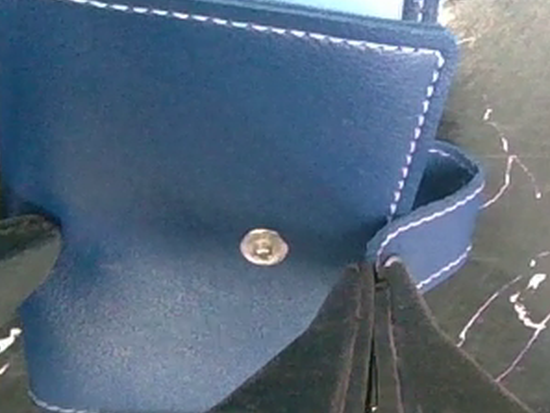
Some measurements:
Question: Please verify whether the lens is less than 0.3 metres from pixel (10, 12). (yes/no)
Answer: Yes.

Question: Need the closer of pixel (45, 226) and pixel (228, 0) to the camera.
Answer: pixel (228, 0)

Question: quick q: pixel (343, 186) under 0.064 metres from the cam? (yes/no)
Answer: No.

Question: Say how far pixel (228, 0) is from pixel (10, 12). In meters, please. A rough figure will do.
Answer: 0.03

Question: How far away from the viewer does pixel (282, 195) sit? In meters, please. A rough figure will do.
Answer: 0.15

